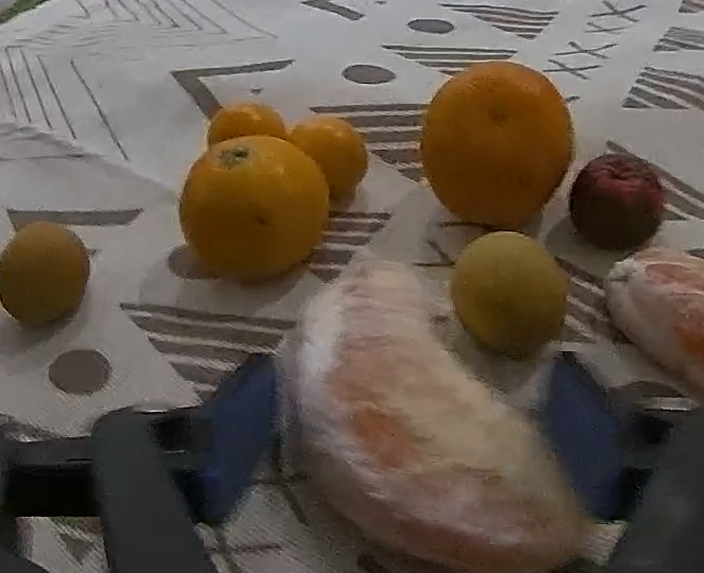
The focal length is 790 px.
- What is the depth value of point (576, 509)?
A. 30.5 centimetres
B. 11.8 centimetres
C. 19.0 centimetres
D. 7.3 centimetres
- B
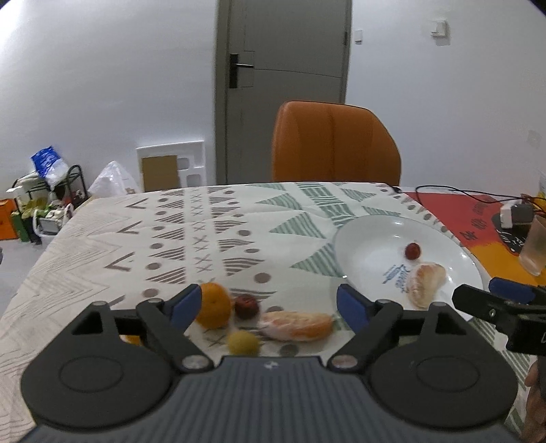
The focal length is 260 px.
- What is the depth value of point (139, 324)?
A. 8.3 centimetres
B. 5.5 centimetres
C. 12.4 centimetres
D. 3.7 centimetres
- A
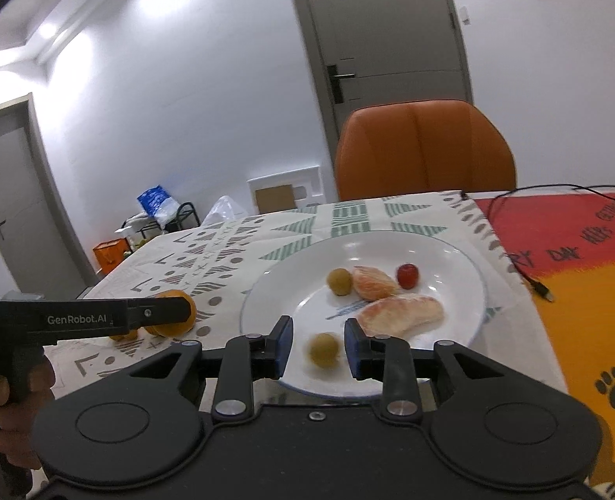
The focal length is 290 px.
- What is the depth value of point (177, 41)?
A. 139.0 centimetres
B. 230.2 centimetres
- A
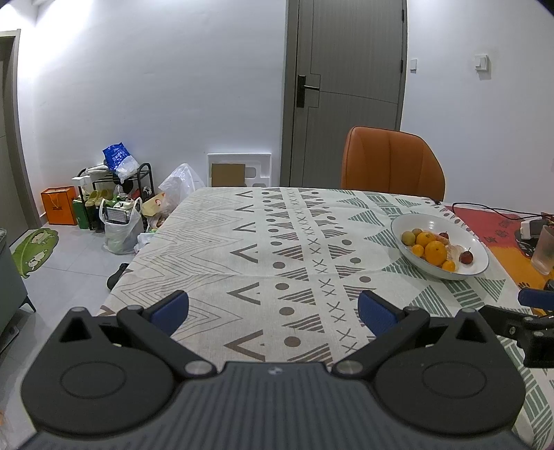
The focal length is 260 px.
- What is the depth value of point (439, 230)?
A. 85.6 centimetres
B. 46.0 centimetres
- B
